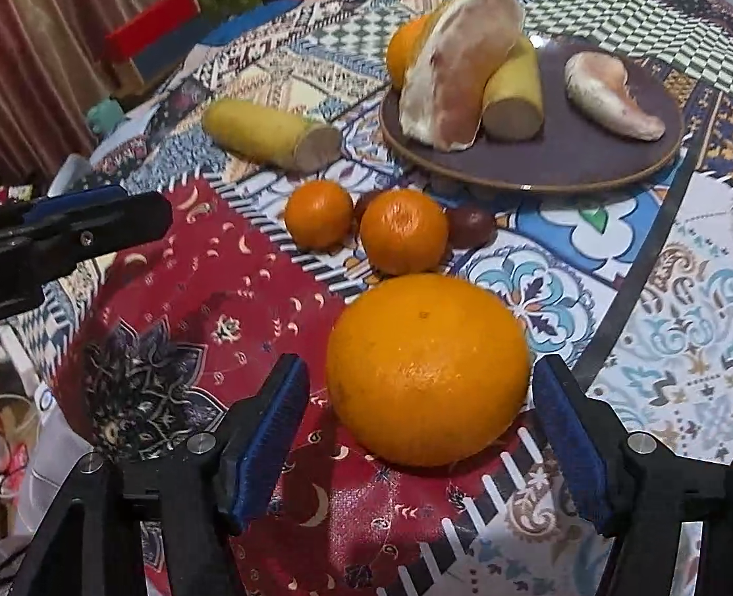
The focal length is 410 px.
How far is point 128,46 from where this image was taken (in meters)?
0.799

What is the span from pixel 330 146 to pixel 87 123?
1.750 m

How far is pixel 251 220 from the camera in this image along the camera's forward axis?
0.216 meters

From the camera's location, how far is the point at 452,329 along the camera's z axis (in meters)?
0.108

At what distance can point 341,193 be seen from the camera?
18.7 centimetres

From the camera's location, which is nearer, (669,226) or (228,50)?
(669,226)

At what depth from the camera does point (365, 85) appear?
28.3 cm

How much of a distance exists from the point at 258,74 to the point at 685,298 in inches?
14.51

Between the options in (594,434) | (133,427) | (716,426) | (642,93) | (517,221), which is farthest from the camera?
(642,93)

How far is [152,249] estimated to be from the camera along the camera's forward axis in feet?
0.705

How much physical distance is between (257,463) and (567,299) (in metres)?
0.129

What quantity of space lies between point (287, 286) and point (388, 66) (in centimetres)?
16.1

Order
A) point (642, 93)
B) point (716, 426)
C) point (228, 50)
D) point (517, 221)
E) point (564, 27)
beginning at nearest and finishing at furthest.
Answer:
point (716, 426) < point (517, 221) < point (642, 93) < point (564, 27) < point (228, 50)

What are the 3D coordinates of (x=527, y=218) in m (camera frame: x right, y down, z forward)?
(0.074, -0.036, 0.176)

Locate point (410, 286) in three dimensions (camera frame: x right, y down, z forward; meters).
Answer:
(0.013, -0.003, 0.121)

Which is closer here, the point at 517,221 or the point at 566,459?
the point at 566,459

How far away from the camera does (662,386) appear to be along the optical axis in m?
0.119

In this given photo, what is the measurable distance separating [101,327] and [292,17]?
424mm

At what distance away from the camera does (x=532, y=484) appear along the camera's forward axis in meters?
0.109

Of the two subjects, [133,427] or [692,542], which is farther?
[133,427]

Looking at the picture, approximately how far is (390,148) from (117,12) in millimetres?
1835

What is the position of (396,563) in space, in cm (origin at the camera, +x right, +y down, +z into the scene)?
(0.6, 8.1, 10.5)

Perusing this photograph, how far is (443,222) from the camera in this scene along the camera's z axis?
16.3cm
